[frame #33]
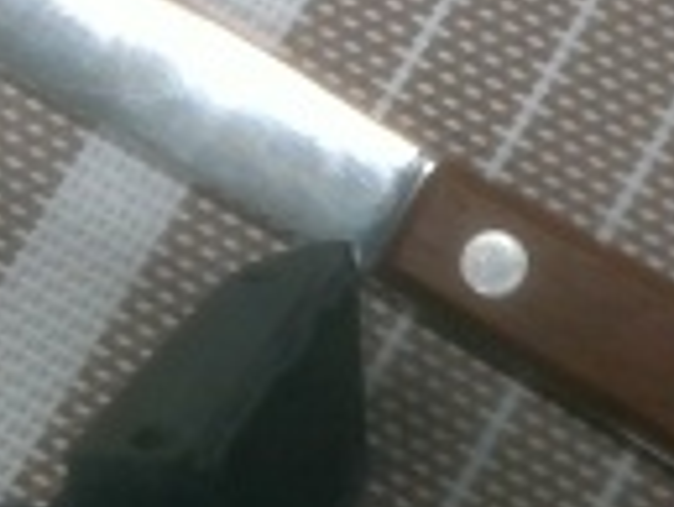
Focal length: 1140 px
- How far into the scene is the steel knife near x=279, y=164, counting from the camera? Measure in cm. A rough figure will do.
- 12 cm
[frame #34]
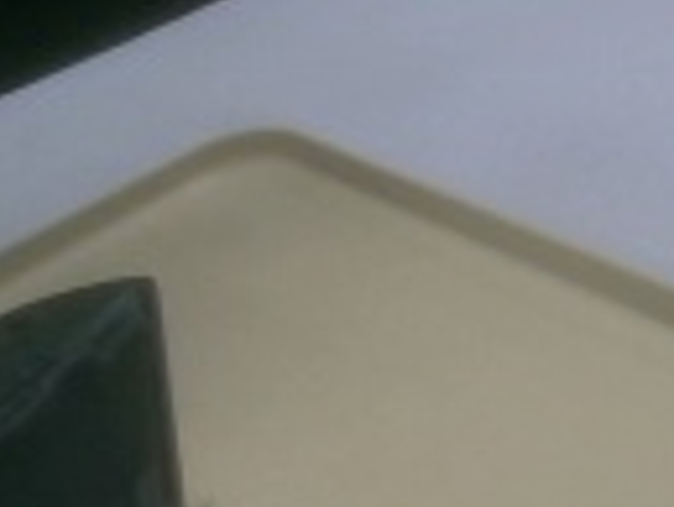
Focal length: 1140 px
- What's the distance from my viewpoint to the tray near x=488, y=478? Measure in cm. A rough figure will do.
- 30 cm
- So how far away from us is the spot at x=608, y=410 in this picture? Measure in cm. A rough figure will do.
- 30 cm
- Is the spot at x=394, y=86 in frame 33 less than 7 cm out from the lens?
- No
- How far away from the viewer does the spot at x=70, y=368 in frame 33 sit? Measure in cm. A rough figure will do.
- 13 cm
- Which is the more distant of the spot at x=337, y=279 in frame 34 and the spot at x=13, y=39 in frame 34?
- The spot at x=13, y=39 in frame 34
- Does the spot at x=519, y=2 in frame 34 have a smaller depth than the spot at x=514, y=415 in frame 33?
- No
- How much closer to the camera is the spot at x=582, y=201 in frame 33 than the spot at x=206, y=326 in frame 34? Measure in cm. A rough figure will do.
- 28 cm
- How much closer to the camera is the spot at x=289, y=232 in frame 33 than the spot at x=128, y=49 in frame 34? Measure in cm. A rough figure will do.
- 53 cm
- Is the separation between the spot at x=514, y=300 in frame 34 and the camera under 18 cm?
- No
